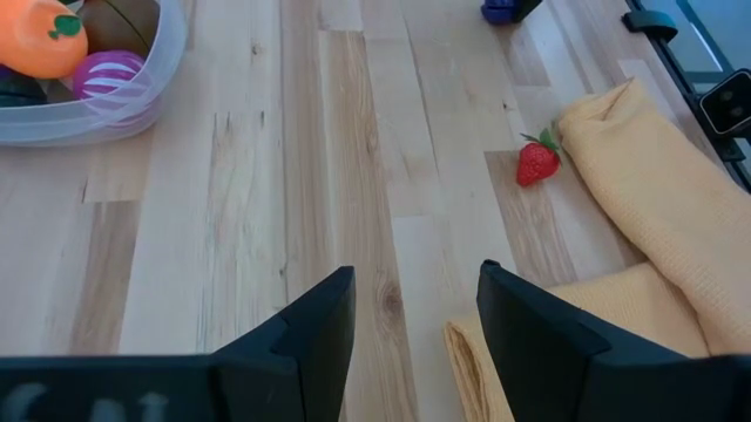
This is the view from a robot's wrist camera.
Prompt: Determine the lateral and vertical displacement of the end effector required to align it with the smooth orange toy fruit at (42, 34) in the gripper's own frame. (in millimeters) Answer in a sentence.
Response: In the gripper's own frame, pointing the fingers straight at the smooth orange toy fruit at (42, 34) calls for a shift of 218mm left and 81mm up.

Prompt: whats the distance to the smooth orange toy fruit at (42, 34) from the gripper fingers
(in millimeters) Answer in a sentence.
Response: The straight-line distance between the gripper tips and the smooth orange toy fruit at (42, 34) is 282mm.

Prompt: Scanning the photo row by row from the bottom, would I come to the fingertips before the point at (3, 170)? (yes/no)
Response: Yes.

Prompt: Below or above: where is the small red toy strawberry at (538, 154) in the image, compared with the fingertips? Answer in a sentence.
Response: In the image, the small red toy strawberry at (538, 154) is above the fingertips.

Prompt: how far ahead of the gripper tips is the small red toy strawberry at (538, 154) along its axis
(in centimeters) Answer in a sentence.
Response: The remaining forward travel before the fingers are even with the small red toy strawberry at (538, 154) is 19.6cm.

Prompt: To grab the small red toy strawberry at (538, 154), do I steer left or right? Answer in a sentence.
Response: The small red toy strawberry at (538, 154) is positioned to the gripper's right.

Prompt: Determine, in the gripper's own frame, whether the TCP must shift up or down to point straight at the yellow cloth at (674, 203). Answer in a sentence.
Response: In the gripper's own frame, pointing straight at the yellow cloth at (674, 203) requires the gripper to move down.

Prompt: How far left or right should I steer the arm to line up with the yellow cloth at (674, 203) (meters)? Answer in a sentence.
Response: I need to move sideways to line up with the yellow cloth at (674, 203), and the move is 0.223m right.

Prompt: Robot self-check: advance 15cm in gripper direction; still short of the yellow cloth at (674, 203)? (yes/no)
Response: Yes

